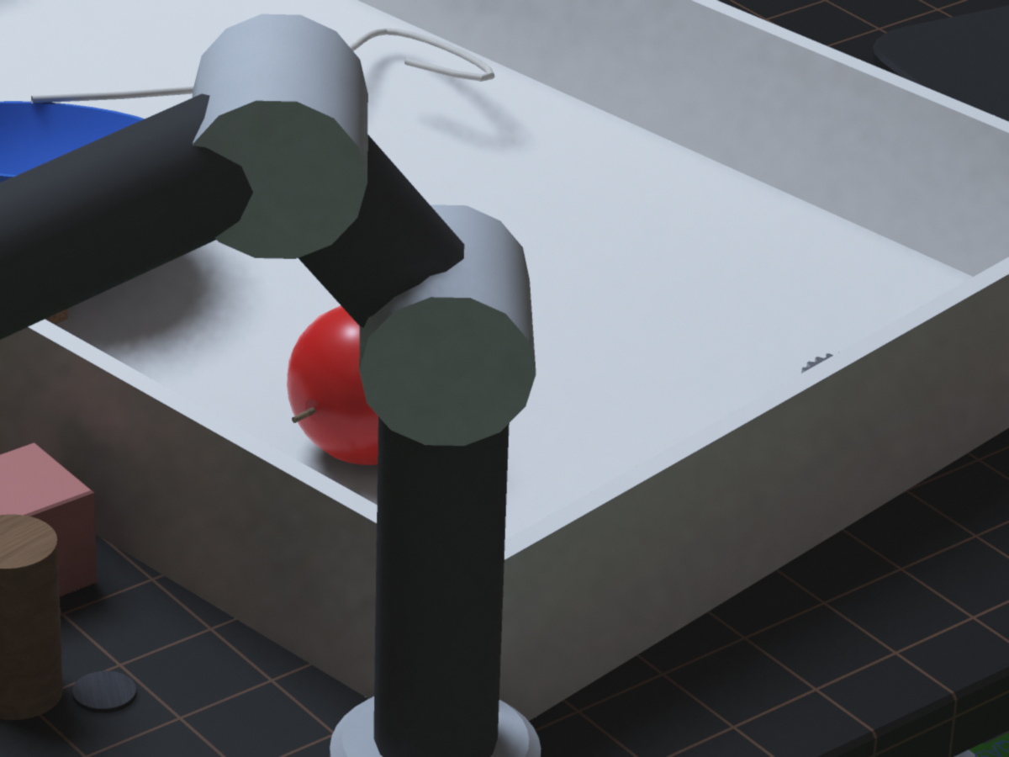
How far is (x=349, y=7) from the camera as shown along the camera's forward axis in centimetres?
176.1

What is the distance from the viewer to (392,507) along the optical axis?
1.150 m

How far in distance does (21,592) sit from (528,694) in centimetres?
17.8

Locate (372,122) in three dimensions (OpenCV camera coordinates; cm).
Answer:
(-6.0, -11.5, 165.9)

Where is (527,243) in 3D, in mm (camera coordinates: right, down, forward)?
(10, -58, 1567)

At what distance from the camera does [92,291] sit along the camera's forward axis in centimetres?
105.9

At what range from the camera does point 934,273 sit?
1555 mm

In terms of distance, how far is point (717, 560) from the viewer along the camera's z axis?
4.372 feet

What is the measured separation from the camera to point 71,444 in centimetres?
136.1

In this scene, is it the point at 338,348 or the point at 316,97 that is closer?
the point at 316,97

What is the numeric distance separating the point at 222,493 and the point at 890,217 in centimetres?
39.4

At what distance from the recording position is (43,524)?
4.144ft

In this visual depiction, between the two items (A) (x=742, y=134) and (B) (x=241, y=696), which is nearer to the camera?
(B) (x=241, y=696)

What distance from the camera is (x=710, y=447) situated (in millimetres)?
1300

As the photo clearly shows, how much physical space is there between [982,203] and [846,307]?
7.2 centimetres

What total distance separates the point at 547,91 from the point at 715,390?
0.882 ft
